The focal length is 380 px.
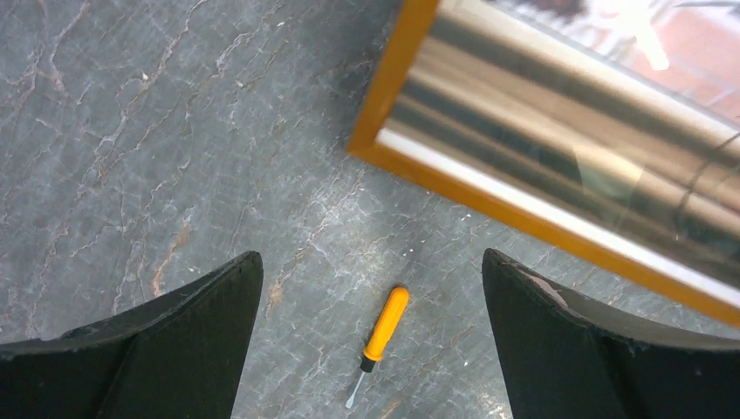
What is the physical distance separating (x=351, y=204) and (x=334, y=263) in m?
0.058

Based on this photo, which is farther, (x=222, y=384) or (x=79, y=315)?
(x=79, y=315)

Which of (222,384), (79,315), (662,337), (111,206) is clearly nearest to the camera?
(662,337)

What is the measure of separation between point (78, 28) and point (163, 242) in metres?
0.188

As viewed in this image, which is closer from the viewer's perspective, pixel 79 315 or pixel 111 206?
pixel 111 206

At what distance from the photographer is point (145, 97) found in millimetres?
317

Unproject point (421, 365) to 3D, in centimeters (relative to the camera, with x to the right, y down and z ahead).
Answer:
(4.6, 15.4, 37.6)

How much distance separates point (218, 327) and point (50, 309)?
374mm

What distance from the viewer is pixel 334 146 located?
328 mm

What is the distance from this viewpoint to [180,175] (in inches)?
13.08

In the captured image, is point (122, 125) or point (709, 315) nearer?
point (122, 125)

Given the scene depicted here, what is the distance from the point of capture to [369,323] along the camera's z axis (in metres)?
0.365

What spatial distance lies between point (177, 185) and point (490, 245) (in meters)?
0.288

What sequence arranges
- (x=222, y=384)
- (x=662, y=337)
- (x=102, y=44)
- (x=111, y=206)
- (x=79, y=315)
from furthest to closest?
(x=79, y=315) → (x=111, y=206) → (x=102, y=44) → (x=222, y=384) → (x=662, y=337)

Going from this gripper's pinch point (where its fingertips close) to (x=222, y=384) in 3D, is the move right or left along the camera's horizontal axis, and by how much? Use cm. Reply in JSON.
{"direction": "left", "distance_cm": 4.3}

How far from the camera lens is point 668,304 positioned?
1.193ft

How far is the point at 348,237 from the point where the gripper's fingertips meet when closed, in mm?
198

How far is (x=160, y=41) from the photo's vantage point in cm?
30.8

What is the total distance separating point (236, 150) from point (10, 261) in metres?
0.241

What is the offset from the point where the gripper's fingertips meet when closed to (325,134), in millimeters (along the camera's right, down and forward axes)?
(-41, -84, 176)

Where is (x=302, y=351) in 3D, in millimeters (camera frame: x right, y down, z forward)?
(-73, 139, 371)

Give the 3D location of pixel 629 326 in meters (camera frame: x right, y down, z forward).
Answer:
(0.051, 0.023, 0.075)

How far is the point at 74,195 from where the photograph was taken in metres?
0.335

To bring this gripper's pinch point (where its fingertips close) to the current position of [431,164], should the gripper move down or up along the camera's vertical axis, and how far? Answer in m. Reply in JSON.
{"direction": "up", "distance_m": 0.058}

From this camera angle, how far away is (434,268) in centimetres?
35.3

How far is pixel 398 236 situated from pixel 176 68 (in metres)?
0.237

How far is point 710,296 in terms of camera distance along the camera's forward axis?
0.351m
